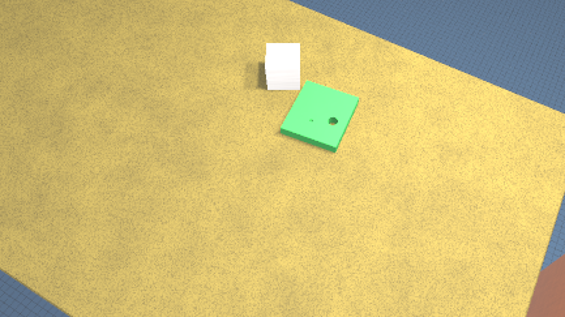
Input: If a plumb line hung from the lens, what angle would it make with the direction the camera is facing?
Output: ~31 degrees
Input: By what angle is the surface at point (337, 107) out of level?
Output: ~0 degrees
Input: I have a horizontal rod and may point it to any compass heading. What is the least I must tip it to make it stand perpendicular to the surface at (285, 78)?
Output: ~0 degrees
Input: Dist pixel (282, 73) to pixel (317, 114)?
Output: ~8.1 centimeters
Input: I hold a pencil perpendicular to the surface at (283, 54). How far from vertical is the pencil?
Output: ~0 degrees
